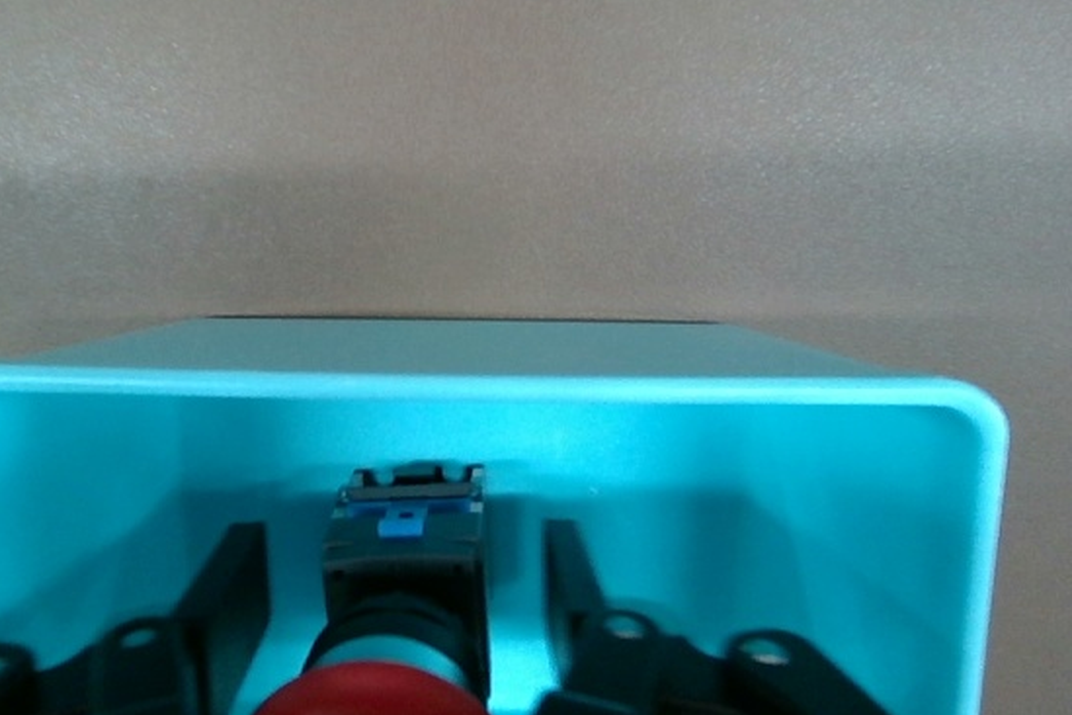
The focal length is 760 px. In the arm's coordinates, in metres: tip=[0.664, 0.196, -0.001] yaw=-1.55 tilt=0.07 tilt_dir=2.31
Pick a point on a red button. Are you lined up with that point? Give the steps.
Red button: pixel (401, 614)
Going straight down, the gripper lands at: (407, 548)
Error right in the picture ≈ 0.006 m
Error up in the picture ≈ 0.020 m, after correcting for the viewing angle (in raw pixels, the point is below the landing spot)
Picture right, in the arm's axes = (cos(yaw), sin(yaw)) = (cos(-1.55), sin(-1.55)) = (0.021, -1.000)
Picture up, in the arm's axes = (-sin(yaw), cos(yaw)) = (1.000, 0.021)
Move = error right × picture right + error up × picture up = 0.006 × (0.021, -1.000) + 0.020 × (1.000, 0.021) = (0.020, -0.006) m
New position = tip + move = (0.664, 0.196) + (0.020, -0.006) = (0.684, 0.190) m
Length of the move = √(0.020² + (-0.006)²) = 0.021 m
Lined up (within 0.02 m)? 0.021 ≥ 0.02, so no
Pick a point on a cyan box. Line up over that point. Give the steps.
Cyan box: pixel (448, 391)
Going straight down, the gripper lands at: (407, 548)
Error right in the picture ≈ 0.014 m
Error up in the picture ≈ 0.057 m
Picture right, in the arm's axes = (cos(yaw), sin(yaw)) = (cos(-1.55), sin(-1.55)) = (0.021, -1.000)
Picture up, in the arm's axes = (-sin(yaw), cos(yaw)) = (1.000, 0.021)
Move = error right × picture right + error up × picture up = 0.014 × (0.021, -1.000) + 0.057 × (1.000, 0.021) = (0.057, -0.013) m
New position = tip + move = (0.664, 0.196) + (0.057, -0.013) = (0.721, 0.183) m
Length of the move = √(0.057² + (-0.013)²) = 0.058 m
Lined up already (within 0.02 m)? 0.058 ≥ 0.02, so no
